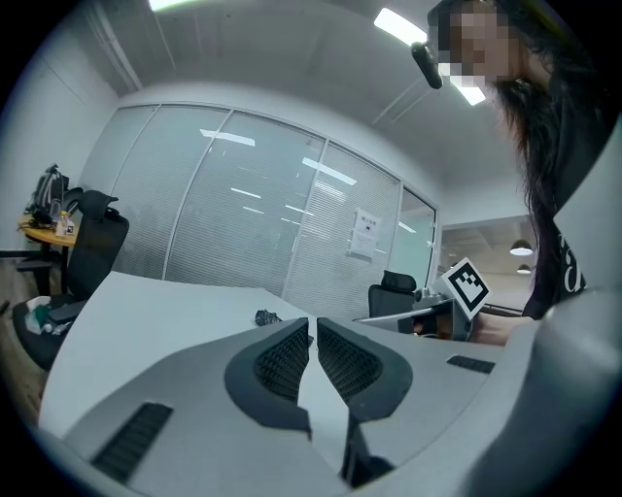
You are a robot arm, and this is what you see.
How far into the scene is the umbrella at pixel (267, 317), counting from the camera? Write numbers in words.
fifty-four centimetres
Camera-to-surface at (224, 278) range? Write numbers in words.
one hundred nine centimetres
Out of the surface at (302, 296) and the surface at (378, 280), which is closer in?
the surface at (302, 296)
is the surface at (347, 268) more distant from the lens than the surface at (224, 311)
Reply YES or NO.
YES
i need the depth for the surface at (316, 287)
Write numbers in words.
one hundred thirty-one centimetres
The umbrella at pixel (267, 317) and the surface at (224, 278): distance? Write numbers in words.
seventy-seven centimetres
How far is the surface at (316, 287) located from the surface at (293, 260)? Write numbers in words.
thirty-three centimetres
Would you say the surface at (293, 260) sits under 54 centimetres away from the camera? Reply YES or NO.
NO
